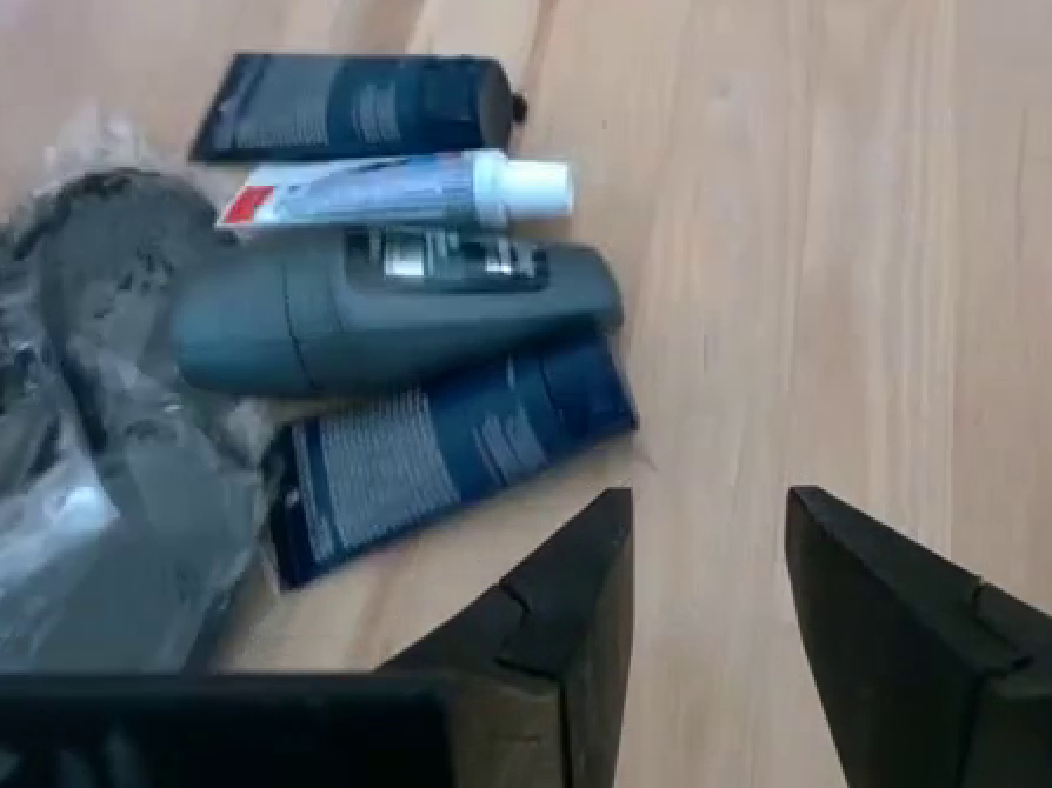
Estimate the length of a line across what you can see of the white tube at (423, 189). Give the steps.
Actual size ≈ 10.3 cm
Opposite edges: (243, 188), (573, 191)
Apparent size = √((573 − 243)² + (191 − 188)²) = 330 px
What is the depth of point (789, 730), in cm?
18.2
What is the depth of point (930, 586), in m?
0.07
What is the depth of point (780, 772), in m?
0.18
